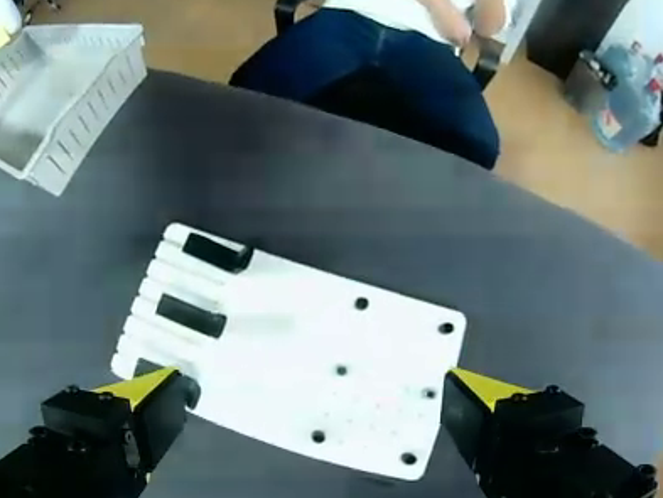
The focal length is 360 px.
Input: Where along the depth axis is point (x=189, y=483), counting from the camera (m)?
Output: 0.250
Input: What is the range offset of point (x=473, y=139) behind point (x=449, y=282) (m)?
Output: 0.373
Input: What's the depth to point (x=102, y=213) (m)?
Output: 0.334
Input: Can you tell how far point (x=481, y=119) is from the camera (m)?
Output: 0.711
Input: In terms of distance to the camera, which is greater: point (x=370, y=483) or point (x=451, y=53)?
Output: point (x=451, y=53)
